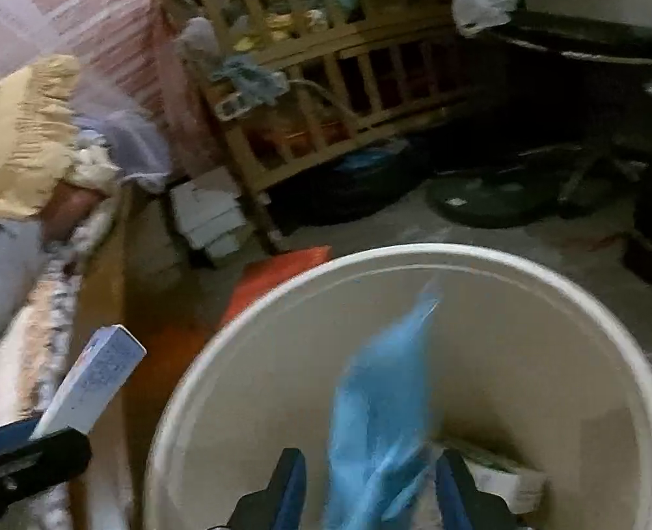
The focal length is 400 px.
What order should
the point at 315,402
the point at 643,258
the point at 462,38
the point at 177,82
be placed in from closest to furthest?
the point at 315,402, the point at 643,258, the point at 462,38, the point at 177,82

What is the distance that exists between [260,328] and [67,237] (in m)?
0.39

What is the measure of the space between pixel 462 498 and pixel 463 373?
22.4cm

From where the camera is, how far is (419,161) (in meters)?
1.12

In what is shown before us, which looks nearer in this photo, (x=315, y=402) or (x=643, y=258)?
(x=315, y=402)

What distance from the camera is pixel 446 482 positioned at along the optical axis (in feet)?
0.31

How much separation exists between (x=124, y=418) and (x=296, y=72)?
0.88 m

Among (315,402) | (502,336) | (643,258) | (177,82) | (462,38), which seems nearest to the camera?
(502,336)

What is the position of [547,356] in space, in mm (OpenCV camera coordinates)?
(135, 51, 213)

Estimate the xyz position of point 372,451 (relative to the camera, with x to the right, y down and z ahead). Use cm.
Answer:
(1.5, 6.2, 12.4)

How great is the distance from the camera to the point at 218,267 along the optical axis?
114.7 centimetres

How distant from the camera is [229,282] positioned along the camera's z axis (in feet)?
3.50

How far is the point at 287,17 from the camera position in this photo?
0.83 m

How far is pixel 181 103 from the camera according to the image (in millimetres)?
1335

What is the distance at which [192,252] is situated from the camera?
1127 mm

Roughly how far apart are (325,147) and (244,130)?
21.9 cm

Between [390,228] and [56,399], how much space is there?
3.258 feet

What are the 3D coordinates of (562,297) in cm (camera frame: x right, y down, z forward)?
(12.7, 1.2, 19.0)

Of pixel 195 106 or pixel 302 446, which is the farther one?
pixel 195 106

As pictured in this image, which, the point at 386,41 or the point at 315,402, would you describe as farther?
the point at 386,41

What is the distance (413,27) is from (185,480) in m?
1.10

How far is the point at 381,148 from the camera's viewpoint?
3.562 ft

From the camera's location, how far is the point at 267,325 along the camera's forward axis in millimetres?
257
